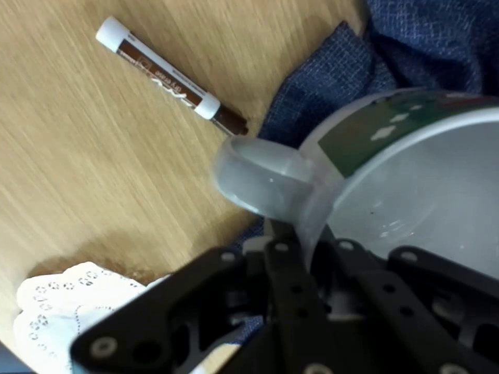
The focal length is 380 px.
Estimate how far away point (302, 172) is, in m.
0.149
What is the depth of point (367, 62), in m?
0.226
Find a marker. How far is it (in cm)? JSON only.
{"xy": [115, 35], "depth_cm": 23.9}
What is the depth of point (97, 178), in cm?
31.6
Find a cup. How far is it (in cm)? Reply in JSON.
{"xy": [417, 170], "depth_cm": 19.8}
